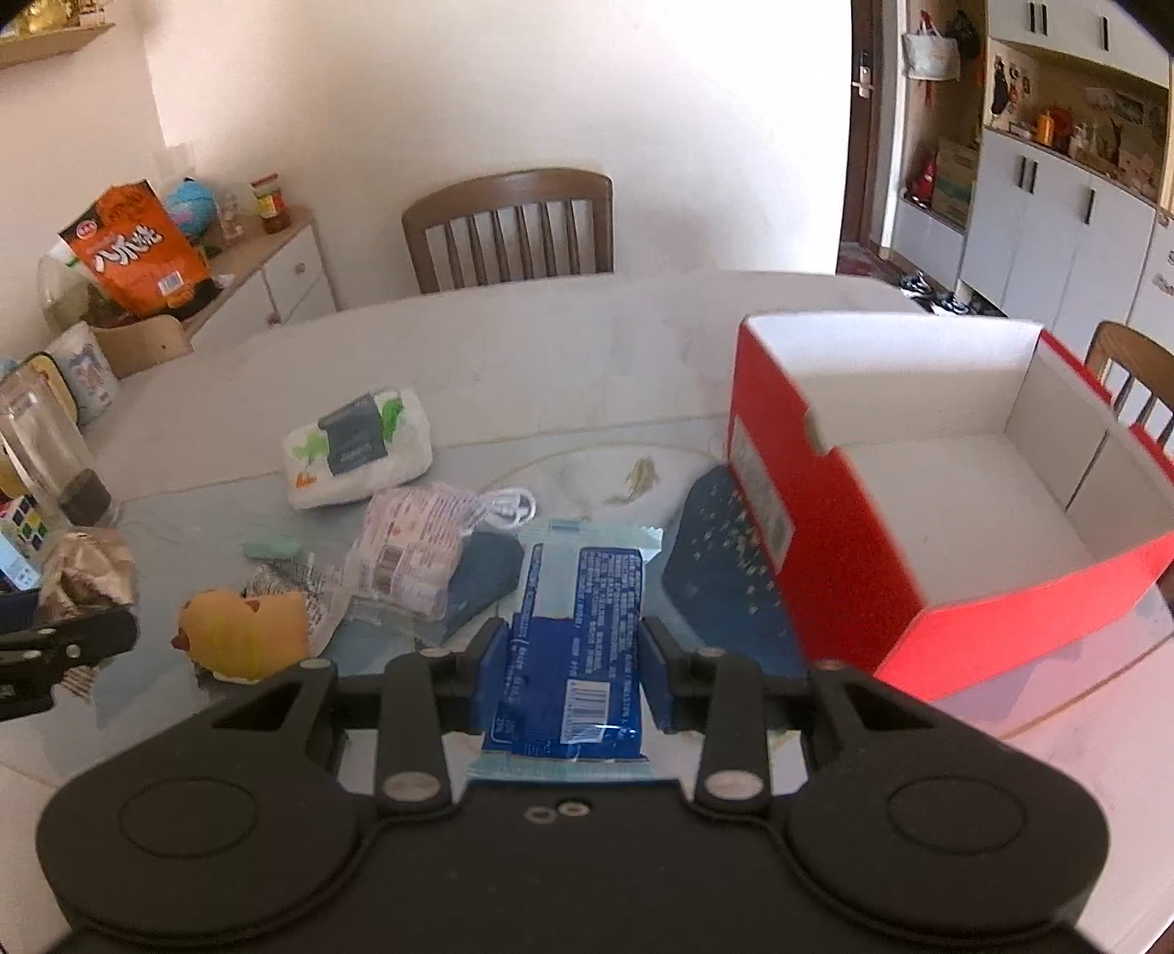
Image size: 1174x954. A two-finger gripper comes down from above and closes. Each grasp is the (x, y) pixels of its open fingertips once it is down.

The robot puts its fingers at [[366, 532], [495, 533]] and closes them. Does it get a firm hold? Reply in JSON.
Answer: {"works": true}

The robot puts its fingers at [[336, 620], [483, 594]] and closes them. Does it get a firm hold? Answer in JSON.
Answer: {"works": true}

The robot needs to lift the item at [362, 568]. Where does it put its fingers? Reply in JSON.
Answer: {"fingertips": [[340, 597], [475, 602]]}

